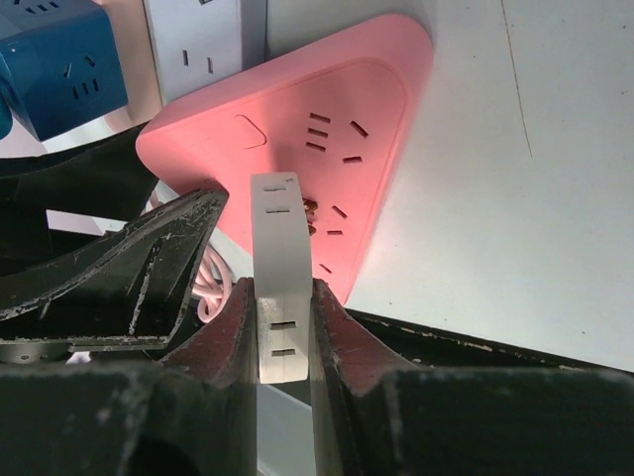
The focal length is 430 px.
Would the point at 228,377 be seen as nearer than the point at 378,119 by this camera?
Yes

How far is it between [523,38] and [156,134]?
14.1 cm

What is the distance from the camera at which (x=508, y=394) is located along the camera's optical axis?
3.4 cm

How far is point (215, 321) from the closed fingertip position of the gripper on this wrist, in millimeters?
49

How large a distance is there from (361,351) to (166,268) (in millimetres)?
140

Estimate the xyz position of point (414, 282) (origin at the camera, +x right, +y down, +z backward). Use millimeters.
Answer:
(49, 23, -222)

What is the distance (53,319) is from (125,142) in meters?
0.101

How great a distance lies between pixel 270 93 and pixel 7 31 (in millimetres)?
152

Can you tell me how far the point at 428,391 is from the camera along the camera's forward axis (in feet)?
0.110

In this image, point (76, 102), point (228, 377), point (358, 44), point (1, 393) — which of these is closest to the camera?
point (1, 393)

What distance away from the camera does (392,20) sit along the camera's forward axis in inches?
5.36

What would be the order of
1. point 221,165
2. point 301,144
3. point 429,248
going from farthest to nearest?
point 429,248, point 221,165, point 301,144

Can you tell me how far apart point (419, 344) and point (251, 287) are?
156mm

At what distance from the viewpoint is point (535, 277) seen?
0.172 metres

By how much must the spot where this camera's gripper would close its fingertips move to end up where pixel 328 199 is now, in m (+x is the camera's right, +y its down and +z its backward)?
(0.015, -0.033, -0.021)

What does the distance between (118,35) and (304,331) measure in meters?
0.213

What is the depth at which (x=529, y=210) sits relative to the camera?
0.157m

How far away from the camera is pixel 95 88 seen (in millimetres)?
238

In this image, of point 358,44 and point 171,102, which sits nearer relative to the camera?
point 358,44

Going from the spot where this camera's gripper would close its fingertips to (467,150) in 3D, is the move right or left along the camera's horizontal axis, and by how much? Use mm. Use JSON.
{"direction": "right", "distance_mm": 65}

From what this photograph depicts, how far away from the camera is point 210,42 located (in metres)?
0.171

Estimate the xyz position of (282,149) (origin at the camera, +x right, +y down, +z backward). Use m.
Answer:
(-0.013, -0.033, -0.160)

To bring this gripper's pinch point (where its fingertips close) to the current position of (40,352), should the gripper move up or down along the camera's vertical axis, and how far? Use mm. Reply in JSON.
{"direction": "down", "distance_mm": 42}

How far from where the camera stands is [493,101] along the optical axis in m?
0.143

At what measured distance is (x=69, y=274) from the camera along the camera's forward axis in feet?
0.553

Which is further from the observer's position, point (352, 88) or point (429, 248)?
point (429, 248)

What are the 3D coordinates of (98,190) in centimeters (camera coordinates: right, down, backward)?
(-12.5, -2.7, -23.5)
